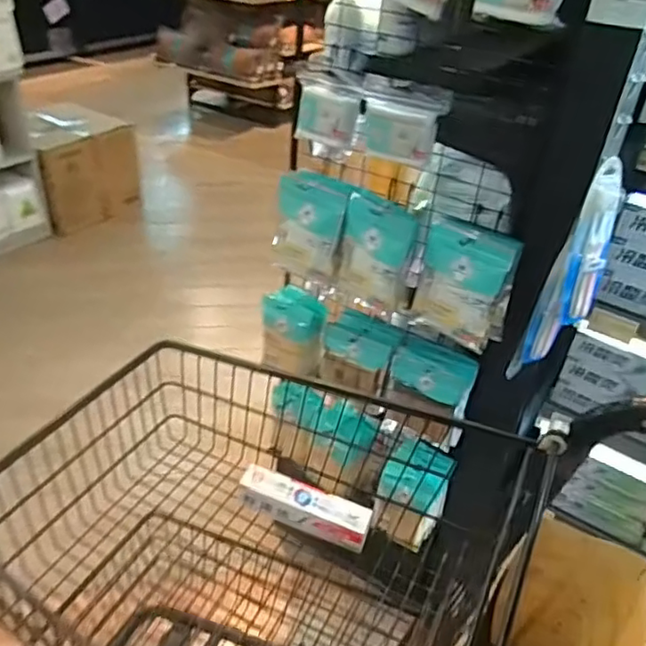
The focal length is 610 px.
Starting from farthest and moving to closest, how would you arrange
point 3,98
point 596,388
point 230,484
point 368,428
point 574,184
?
point 3,98, point 368,428, point 596,388, point 230,484, point 574,184

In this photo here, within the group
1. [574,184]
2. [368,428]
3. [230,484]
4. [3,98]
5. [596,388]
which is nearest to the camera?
[574,184]

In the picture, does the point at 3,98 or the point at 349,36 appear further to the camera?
the point at 3,98

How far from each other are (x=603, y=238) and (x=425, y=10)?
1.233ft

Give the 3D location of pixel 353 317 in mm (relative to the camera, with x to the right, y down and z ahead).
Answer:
(57, -11, 1134)

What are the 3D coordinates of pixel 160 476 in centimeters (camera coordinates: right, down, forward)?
(-23.6, 22.3, 88.1)

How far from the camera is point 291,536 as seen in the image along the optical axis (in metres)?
0.83

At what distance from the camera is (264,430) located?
1434mm

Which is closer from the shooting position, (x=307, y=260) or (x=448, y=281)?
(x=448, y=281)

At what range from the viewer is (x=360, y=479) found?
1.42 meters

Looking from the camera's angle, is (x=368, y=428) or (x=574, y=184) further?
(x=368, y=428)

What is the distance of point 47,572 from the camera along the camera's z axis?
740 millimetres

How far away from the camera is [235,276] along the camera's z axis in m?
2.83

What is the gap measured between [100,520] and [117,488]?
51 mm

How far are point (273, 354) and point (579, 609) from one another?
2.218 feet

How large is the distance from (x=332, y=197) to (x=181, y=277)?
1.96 meters

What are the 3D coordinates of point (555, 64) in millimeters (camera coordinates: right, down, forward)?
(296, -329, 771)

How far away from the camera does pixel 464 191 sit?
0.93 meters

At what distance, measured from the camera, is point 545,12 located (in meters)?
0.67

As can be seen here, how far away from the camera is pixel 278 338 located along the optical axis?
1.17m

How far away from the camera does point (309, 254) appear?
3.415 ft

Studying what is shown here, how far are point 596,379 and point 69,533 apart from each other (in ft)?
2.68

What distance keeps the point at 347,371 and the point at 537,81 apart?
563 millimetres
